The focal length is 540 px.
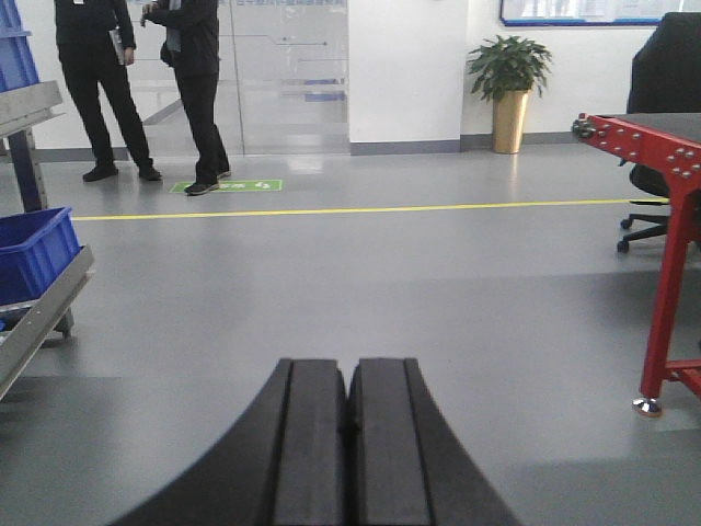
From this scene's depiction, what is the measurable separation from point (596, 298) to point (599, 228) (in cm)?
84.1

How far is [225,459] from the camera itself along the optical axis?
85 millimetres

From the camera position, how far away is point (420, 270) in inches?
95.28

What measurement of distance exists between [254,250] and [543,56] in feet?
10.202

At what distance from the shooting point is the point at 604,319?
202.6 centimetres

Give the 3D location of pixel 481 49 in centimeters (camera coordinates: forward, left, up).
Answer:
(423.7, -109.7, 147.1)

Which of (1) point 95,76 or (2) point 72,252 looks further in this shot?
(1) point 95,76

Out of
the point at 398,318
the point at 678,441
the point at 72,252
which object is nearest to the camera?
the point at 678,441

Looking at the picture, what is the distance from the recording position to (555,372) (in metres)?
1.727

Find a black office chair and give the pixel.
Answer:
[650, 180]

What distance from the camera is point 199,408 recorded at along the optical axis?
158.7cm

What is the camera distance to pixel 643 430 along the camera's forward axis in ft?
4.871

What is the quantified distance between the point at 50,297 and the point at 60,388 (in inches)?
13.03

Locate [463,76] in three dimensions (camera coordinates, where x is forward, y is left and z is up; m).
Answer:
(4.379, -0.995, 1.311)

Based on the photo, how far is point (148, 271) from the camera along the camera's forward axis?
245.6 centimetres

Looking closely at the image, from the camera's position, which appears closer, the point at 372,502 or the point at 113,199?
the point at 372,502

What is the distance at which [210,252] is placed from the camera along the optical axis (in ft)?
8.657

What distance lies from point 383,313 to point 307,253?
2.194 ft
